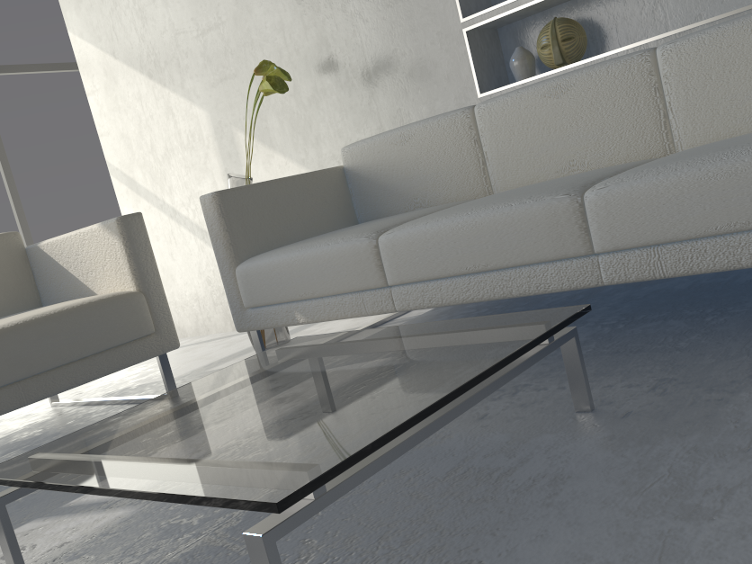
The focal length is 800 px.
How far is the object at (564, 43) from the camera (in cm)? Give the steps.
Edges: (555, 17), (555, 68)
Real size ≈ 16.6 cm
Size in the image = 68 − 17 = 51 px
Distance = focal length × real size / size in the image = 800 × 16.6 / 51 = 260.4 cm
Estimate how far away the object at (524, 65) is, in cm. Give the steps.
Edges: (519, 46), (519, 81)
Real size ≈ 11.8 cm
Size in the image = 81 − 46 = 35 px
Distance = focal length × real size / size in the image = 800 × 11.8 / 35 = 269.7 cm
